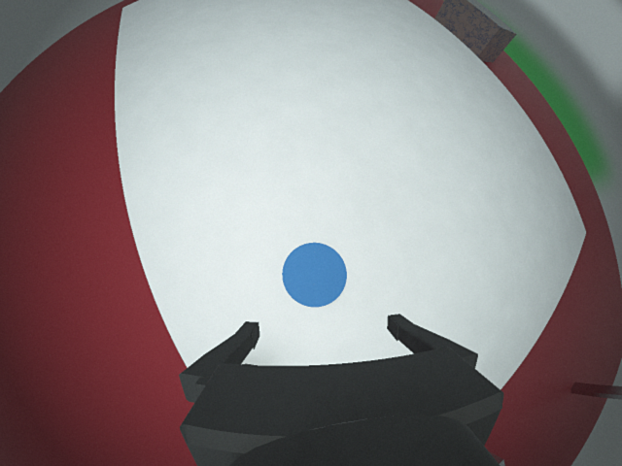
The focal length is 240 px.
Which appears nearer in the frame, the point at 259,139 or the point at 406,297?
the point at 406,297

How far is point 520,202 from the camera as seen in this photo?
1.424 ft

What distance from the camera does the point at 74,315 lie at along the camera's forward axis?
0.788 metres

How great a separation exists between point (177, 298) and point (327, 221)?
0.242 metres

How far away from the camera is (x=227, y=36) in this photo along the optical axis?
1.463 feet

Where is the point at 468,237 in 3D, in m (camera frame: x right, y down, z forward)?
(0.289, 0.008, 0.383)

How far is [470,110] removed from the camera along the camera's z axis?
48.7cm

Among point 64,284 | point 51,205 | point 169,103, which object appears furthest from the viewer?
point 51,205

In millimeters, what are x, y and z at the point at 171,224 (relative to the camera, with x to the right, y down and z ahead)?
(-206, -12, 321)

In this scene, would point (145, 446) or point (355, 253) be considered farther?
point (145, 446)

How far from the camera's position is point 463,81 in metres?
0.525

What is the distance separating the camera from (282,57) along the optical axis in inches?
17.24

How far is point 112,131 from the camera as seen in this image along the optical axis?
1.063 meters

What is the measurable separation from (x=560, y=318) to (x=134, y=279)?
114.54 inches

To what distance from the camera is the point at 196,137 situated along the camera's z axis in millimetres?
362

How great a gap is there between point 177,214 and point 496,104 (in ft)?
2.886

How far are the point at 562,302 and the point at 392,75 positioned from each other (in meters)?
2.253
